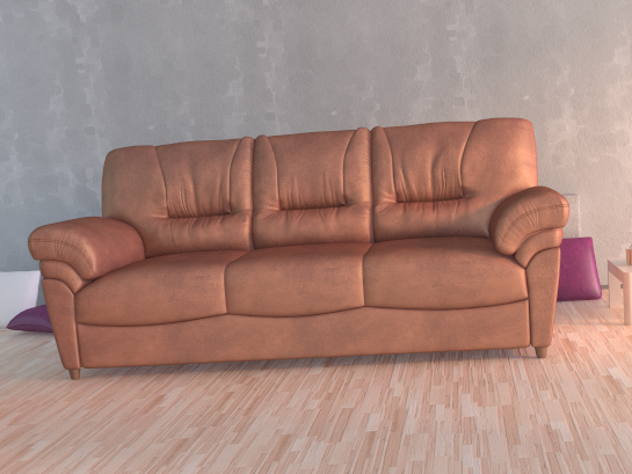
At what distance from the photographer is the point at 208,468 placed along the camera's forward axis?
2.92 meters

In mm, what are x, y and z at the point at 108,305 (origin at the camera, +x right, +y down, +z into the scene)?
(-846, 280, 4187)

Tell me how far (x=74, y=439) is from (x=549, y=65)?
3421 mm

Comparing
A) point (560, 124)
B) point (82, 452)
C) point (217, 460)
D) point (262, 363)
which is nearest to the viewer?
point (217, 460)

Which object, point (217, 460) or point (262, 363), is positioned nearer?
point (217, 460)

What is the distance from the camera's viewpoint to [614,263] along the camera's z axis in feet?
15.9

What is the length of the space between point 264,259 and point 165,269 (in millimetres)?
410

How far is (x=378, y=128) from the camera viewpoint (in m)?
4.84

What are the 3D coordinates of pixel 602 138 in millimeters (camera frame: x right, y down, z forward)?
(1547, -531, 5577)

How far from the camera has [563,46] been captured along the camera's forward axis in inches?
219

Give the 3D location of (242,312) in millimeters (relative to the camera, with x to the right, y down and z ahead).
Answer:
(-294, 304, 4134)

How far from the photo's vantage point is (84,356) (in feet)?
13.9

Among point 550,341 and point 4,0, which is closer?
point 550,341

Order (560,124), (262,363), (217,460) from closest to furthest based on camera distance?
(217,460) < (262,363) < (560,124)

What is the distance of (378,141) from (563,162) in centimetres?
134

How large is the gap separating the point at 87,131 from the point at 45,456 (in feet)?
10.2

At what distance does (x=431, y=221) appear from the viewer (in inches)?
180

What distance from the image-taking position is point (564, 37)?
5.55 meters

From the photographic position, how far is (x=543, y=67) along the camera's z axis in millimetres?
5584

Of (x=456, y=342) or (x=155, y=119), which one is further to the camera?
(x=155, y=119)

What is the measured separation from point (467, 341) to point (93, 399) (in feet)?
4.82

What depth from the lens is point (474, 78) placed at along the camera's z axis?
18.5 ft

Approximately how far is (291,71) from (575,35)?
1.55 metres
